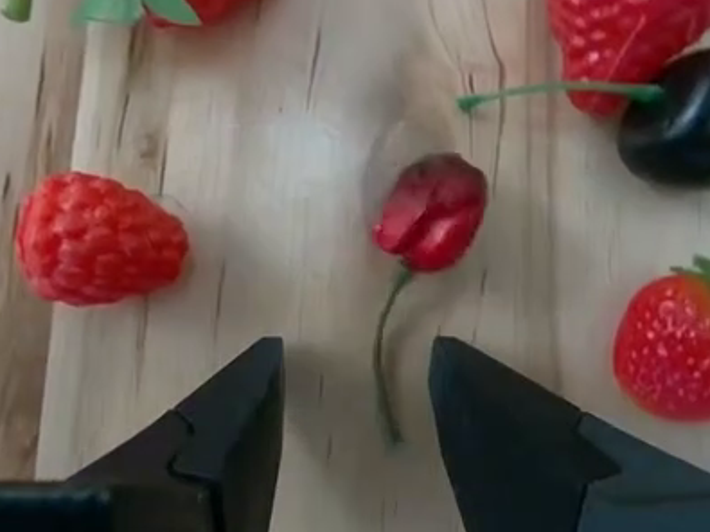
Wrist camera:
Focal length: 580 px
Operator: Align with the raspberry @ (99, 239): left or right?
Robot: Left
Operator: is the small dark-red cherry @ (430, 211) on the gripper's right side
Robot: Yes
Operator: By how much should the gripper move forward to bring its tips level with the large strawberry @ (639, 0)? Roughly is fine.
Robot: About 1 centimetre
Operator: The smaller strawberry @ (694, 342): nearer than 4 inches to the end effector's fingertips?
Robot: Yes
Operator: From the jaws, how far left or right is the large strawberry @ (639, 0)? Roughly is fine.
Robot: Right by 4 centimetres
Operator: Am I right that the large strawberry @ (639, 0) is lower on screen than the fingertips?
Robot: No
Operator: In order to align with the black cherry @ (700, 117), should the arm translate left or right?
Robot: Right
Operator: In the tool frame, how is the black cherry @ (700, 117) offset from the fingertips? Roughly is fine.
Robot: Right by 6 centimetres, up by 5 centimetres, forward by 1 centimetre
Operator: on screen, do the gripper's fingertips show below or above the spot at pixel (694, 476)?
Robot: Above
